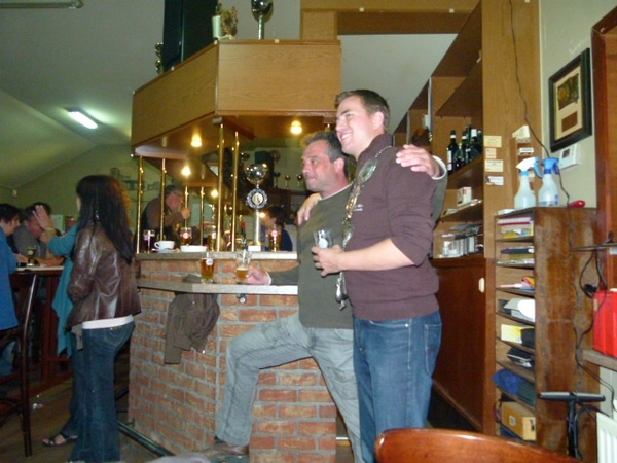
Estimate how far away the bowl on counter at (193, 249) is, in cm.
260.0
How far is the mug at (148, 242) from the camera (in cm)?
297.0
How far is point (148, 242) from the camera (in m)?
2.932
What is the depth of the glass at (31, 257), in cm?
335.0
